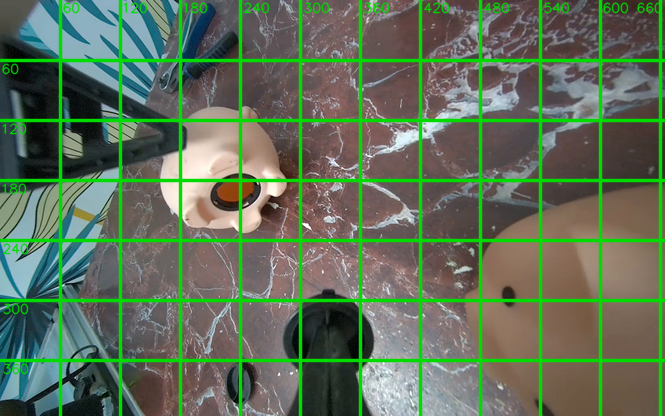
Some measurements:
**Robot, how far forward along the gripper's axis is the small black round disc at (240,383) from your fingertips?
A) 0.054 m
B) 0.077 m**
B)

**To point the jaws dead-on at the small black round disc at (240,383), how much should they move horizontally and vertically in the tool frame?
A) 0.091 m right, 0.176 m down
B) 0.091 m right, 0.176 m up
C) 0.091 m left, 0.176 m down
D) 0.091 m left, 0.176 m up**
C)

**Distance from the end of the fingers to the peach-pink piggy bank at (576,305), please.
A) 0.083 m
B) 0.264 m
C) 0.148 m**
A)

